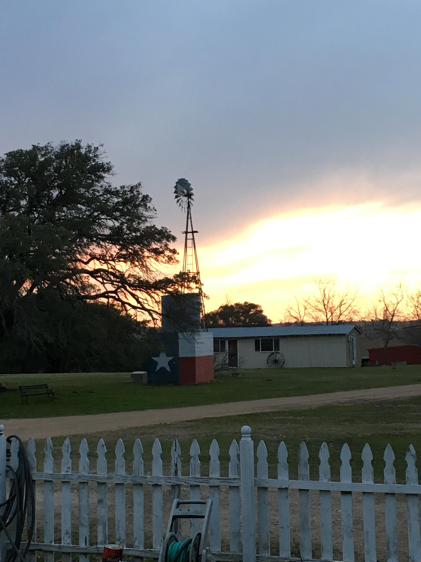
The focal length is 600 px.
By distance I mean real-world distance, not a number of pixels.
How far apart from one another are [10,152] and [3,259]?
7062 millimetres

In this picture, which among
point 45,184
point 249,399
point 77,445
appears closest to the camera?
point 77,445

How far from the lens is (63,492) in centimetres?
513

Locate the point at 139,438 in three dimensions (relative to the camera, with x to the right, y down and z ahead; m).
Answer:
(-1.43, 3.19, 12.14)

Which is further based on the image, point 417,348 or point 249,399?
point 417,348

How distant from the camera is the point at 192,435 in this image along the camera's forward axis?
40.1 feet

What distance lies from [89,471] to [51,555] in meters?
1.13

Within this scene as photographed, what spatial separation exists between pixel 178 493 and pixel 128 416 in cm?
1220

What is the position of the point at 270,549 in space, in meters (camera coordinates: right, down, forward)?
(0.50, 2.26, 5.05)

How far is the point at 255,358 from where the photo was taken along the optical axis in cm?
4797

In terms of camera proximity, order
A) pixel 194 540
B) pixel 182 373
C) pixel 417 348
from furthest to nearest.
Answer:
pixel 417 348 → pixel 182 373 → pixel 194 540

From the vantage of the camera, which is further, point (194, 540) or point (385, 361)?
point (385, 361)

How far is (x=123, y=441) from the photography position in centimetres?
1184

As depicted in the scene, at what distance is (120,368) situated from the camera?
179 ft

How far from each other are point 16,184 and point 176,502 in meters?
23.2

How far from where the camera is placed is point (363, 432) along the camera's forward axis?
1194 centimetres

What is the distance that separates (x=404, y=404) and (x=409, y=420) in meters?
3.48

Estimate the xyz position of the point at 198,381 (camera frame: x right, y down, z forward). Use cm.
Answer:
(-64, 523, 3122)

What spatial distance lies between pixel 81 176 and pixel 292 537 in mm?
22639

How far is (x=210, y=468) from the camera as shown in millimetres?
4809

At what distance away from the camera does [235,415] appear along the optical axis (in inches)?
620

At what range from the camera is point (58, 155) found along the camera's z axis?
1041 inches

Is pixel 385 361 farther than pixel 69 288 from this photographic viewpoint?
Yes
